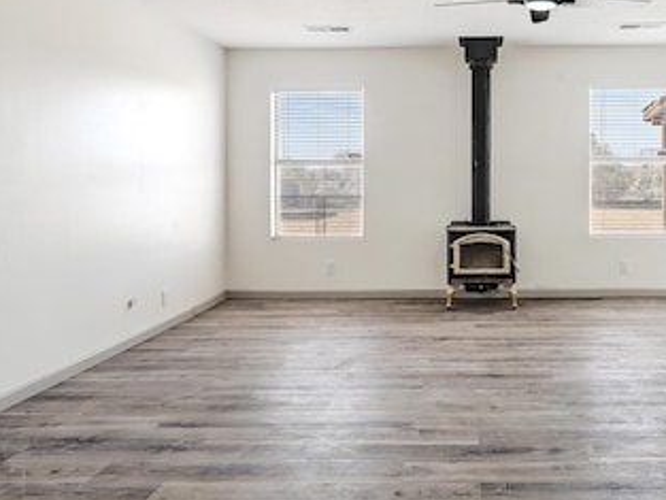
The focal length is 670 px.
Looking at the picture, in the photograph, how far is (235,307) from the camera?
6662 millimetres

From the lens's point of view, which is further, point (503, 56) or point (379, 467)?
point (503, 56)

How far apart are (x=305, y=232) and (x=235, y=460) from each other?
13.5ft

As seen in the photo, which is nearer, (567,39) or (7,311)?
(7,311)

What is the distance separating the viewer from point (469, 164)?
256 inches

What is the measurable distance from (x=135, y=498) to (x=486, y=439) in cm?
143

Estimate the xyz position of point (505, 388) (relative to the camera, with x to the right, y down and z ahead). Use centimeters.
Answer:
(99, 79, 376)

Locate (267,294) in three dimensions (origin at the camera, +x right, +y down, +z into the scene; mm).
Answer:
(-609, 429, 7070)

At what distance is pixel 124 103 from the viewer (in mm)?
5012

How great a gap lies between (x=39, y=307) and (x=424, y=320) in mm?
2849

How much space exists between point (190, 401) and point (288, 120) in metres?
3.74

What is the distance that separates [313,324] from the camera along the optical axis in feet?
18.9

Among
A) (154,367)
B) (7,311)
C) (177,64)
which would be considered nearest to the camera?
(7,311)

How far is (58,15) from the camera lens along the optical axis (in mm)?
4266

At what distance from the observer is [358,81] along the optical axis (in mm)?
6675

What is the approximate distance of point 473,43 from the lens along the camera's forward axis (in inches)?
236

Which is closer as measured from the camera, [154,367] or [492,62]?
[154,367]

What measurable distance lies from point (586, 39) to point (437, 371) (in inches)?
142

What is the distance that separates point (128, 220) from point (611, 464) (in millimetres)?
3705

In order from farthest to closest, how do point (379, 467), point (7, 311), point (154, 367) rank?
point (154, 367) → point (7, 311) → point (379, 467)

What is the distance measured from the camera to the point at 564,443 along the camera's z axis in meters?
2.91

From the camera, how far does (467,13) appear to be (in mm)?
5079

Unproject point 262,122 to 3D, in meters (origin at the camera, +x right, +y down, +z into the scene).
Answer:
(-0.67, -1.30, 6.93)
